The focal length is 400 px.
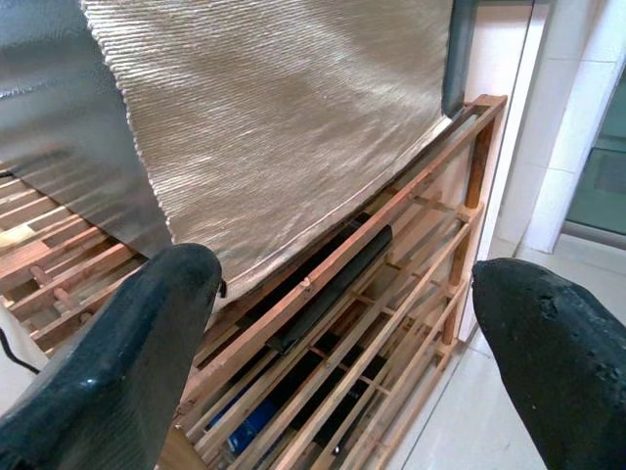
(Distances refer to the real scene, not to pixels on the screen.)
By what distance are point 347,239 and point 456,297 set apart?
513mm

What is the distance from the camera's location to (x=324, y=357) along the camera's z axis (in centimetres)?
48.6

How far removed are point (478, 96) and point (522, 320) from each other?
1.945ft

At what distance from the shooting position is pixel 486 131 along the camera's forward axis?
1.947 ft

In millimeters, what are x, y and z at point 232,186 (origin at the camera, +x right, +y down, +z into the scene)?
(-45, -24, 222)

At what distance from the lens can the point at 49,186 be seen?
0.408 meters

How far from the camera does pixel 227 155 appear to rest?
213 mm

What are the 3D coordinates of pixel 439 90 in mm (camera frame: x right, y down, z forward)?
(133, -144, 412)

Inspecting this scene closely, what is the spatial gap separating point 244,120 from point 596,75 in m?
1.019

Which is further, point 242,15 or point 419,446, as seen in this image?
point 419,446

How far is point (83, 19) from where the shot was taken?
0.157 meters

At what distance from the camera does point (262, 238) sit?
25.3 cm

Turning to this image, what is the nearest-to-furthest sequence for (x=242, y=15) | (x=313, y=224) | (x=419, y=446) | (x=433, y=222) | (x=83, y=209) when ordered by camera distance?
1. (x=242, y=15)
2. (x=313, y=224)
3. (x=83, y=209)
4. (x=433, y=222)
5. (x=419, y=446)

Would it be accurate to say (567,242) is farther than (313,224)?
Yes

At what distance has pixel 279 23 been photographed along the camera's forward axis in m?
0.208

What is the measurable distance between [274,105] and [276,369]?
342 millimetres

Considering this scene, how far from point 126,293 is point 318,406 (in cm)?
39.6

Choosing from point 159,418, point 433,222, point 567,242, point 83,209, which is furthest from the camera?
point 567,242

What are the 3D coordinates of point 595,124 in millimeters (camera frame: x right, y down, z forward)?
(688, -251, 954)

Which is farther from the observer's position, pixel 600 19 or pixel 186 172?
pixel 600 19

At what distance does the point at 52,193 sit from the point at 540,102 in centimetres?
73.0

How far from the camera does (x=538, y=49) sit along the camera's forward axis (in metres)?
0.530

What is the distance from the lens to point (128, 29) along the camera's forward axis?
0.162m
